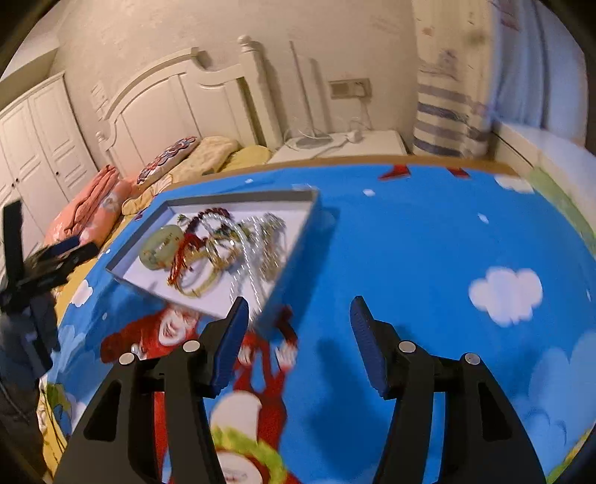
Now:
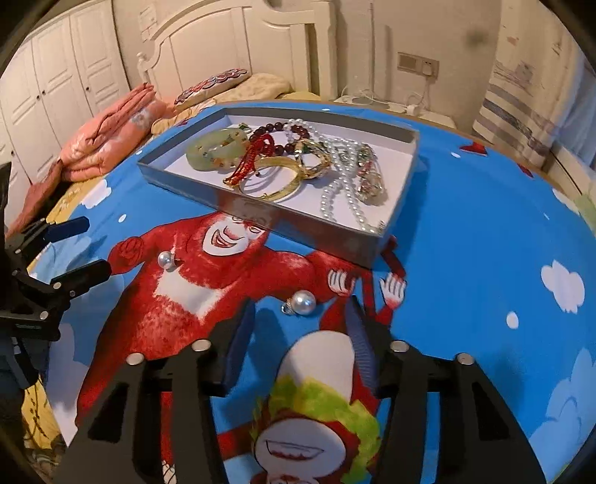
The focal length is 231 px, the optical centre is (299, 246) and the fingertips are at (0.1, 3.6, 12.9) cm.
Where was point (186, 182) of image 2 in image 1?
[138, 288]
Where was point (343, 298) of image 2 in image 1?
[248, 369]
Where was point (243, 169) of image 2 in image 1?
[175, 272]
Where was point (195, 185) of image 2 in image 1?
[144, 291]
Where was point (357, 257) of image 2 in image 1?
[256, 332]
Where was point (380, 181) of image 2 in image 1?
[279, 255]
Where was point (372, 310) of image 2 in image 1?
[269, 377]
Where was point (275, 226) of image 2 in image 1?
[201, 315]
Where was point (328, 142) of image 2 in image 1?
[239, 227]
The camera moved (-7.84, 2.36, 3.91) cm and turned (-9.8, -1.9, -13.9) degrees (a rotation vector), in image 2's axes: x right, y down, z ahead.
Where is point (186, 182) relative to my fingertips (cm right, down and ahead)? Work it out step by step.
In image 1: (138, 288)
Lens distortion: too large to triangulate
Estimated depth ≈ 18.2 cm
Right of the camera ≈ -10.1 cm
Down from the camera ≈ -5.7 cm
Offset = (right, down, depth) − fingertips = (-10.1, -5.7, 18.2) − (0.1, 3.6, 12.9) = (-10.2, -9.3, 5.3) cm
Between the fingers? no
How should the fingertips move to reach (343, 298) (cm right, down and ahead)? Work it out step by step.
In image 1: (248, 369)
Lens distortion: too large to triangulate
Estimated depth ≈ 13.3 cm
Right of the camera = (x − centre x) × depth ÷ focal length = (343 − 299) × 13.3 ÷ 231 = 2.5 cm
Down from the camera = (y − centre y) × depth ÷ focal length = (298 − 246) × 13.3 ÷ 231 = 3.0 cm
Offset = (right, down, depth) − fingertips = (2.5, 3.0, 13.3) − (0.1, 3.6, 12.9) = (2.4, -0.6, 0.4) cm
Between the fingers? maybe
